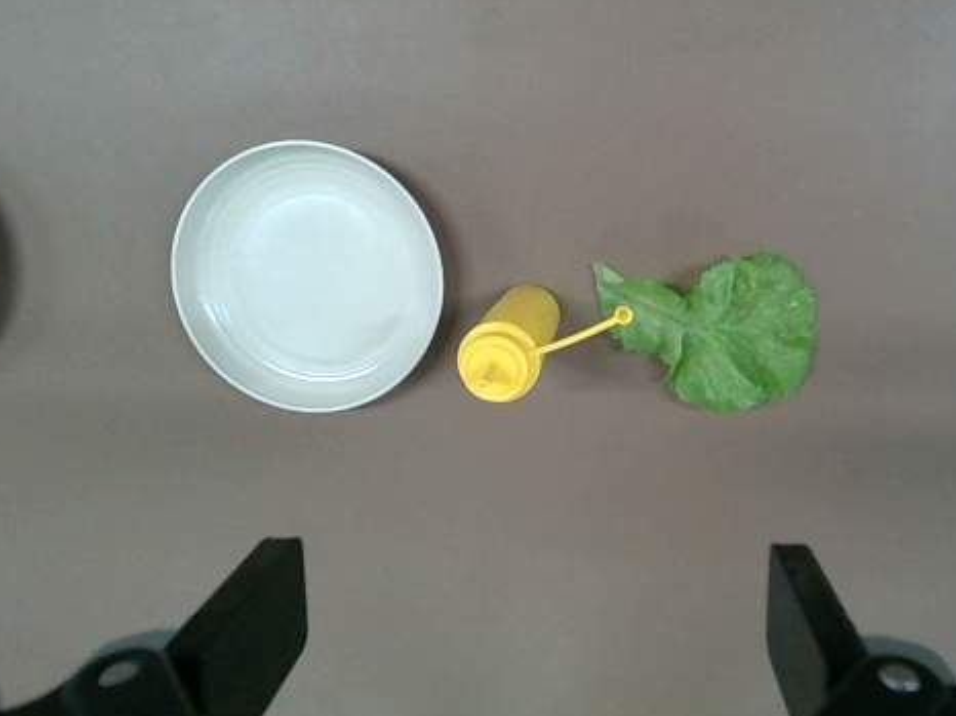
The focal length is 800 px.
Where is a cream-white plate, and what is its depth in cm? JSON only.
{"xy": [306, 255], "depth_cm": 58.4}
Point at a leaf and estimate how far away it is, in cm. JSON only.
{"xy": [735, 341], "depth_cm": 57.2}
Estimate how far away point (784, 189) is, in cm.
57.0
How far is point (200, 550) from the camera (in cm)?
63.1
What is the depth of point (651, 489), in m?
0.611
